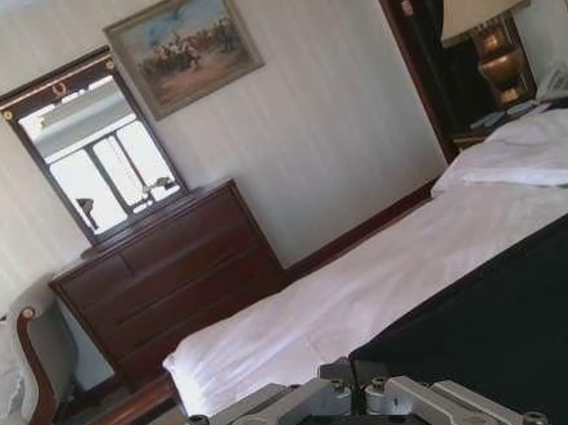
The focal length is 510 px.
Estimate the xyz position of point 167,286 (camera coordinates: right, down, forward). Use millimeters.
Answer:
(-680, 443, 3012)

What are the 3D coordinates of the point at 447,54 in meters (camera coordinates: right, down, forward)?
(1.151, -1.104, 3.570)

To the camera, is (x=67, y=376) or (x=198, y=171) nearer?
(x=67, y=376)

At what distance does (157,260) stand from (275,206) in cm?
98.8

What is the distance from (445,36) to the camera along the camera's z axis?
250.1cm

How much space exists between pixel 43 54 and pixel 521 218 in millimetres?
2989

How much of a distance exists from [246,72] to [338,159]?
0.88 metres

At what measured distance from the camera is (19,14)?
3173 mm

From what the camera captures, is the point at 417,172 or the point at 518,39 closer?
the point at 518,39

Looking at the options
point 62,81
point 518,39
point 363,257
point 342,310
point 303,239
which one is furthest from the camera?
point 303,239

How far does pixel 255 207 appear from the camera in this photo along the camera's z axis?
3600mm

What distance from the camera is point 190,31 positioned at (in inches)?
133.76

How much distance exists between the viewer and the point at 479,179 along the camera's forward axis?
1.67 meters

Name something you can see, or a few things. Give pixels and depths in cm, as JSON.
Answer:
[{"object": "white bed", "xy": [359, 302], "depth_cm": 125.0}]

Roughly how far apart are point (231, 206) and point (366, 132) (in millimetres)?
1269

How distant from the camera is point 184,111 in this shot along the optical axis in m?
3.43

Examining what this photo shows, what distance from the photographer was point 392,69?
12.360 ft

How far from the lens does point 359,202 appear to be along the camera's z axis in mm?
3784
